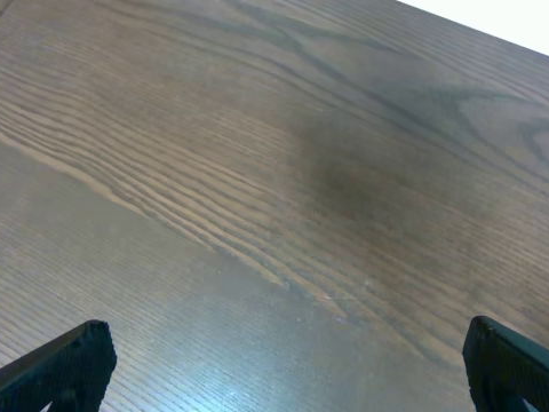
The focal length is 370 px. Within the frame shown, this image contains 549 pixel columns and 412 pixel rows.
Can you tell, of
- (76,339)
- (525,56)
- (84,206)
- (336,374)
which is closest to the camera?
(76,339)

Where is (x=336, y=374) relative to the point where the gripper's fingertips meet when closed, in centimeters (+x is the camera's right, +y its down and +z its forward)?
(5.5, 11.5, 23.0)

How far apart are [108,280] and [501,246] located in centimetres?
37.9

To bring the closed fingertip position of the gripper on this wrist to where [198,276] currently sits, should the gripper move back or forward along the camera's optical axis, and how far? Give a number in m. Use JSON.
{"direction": "forward", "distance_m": 0.260}

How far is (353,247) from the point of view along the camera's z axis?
1.171 ft

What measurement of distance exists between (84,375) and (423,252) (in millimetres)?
327

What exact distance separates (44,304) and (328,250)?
276 millimetres

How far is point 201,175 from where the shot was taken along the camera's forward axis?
38.4cm

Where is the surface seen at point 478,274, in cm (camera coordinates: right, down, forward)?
(19.2, 6.4, 34.4)

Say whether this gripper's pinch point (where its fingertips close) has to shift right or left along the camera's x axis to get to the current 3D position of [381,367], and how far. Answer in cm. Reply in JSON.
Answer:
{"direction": "right", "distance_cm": 9.4}

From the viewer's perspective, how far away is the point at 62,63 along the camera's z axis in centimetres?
43.3

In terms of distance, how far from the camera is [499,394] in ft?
0.265

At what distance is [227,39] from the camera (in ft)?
1.423

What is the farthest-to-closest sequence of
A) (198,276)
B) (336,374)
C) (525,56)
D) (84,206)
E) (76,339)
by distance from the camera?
(525,56) → (84,206) → (198,276) → (336,374) → (76,339)

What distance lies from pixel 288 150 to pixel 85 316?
0.254 meters

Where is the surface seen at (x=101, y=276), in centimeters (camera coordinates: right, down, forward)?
(-16.7, 6.8, 35.8)

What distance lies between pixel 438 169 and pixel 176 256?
10.88 inches

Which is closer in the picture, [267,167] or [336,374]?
[336,374]

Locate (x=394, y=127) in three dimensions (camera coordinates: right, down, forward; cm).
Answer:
(12.7, -8.3, 39.2)

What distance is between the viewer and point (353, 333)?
334mm

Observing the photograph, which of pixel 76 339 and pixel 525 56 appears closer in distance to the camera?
pixel 76 339

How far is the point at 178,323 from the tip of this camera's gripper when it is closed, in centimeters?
27.3

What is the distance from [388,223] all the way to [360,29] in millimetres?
234

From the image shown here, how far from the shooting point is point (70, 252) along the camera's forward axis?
366mm

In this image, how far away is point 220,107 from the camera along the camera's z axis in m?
0.407

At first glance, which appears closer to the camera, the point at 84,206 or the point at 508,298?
the point at 508,298

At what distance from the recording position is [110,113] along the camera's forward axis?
16.15 inches
